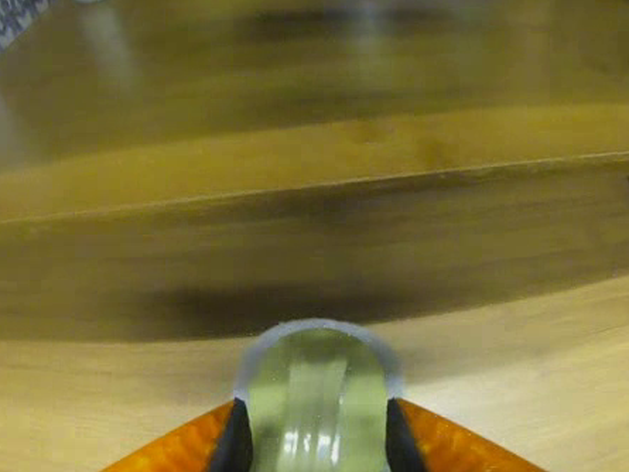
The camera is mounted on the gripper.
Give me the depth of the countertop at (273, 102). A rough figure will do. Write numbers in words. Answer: one hundred sixty millimetres
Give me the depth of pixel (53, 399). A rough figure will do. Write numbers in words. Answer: two hundred ten millimetres
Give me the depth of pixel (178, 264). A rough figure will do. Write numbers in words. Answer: two hundred fifty-seven millimetres
